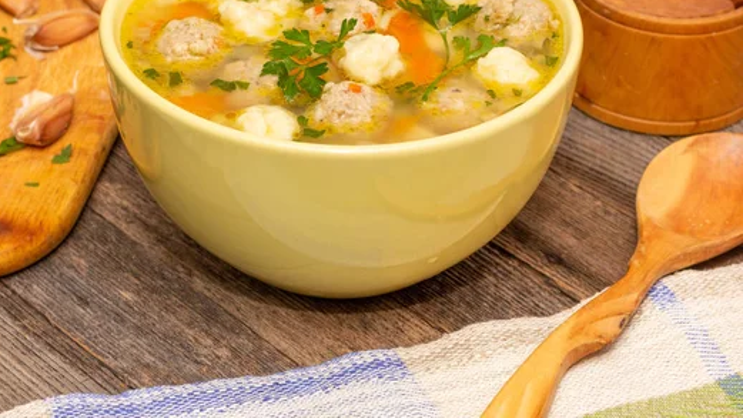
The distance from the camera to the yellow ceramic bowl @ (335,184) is 19.8 inches.
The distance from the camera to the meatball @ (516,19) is 22.1 inches.
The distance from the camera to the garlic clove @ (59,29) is 26.3 inches.
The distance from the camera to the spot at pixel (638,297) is 21.7 inches.
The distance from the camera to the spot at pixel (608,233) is 23.5 inches.
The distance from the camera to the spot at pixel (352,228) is 20.3 inches.
